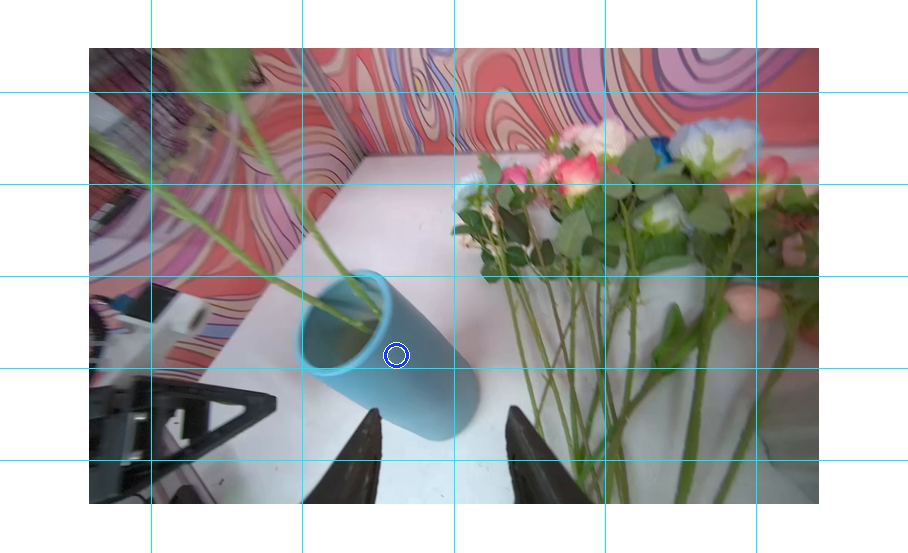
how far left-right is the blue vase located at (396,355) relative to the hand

30 millimeters left.

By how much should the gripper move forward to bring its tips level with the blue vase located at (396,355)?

63 millimeters.

